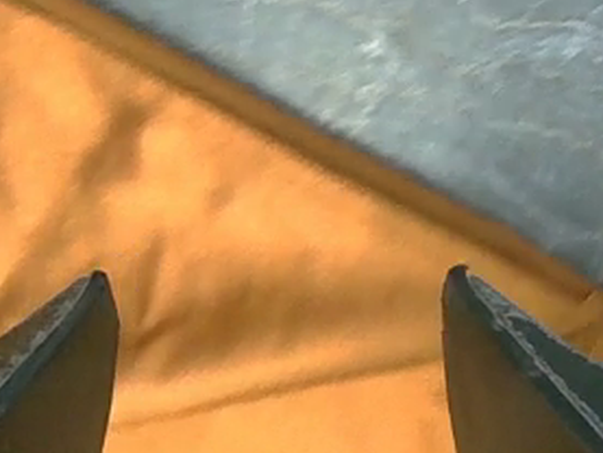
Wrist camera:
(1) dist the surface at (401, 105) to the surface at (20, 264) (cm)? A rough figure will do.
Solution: about 11 cm
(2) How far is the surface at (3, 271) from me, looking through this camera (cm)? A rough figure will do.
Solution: about 25 cm
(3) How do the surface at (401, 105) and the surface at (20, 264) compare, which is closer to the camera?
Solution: the surface at (401, 105)
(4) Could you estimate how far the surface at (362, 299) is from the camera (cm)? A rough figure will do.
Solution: about 21 cm
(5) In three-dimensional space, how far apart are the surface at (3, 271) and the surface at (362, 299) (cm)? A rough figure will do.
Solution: about 10 cm
